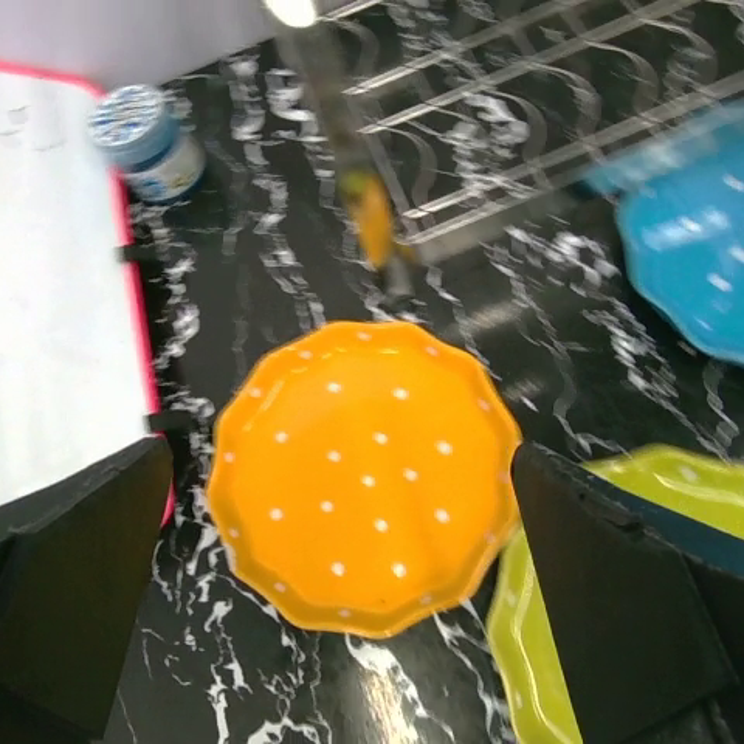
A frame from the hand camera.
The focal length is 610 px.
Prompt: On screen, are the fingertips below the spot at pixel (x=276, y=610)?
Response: No

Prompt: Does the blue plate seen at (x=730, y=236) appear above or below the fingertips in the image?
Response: Above

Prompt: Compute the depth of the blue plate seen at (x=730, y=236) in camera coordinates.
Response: About 37.9 cm

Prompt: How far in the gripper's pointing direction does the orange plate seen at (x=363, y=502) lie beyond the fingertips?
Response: About 10.2 cm

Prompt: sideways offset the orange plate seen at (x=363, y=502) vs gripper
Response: 1.0 cm to the right

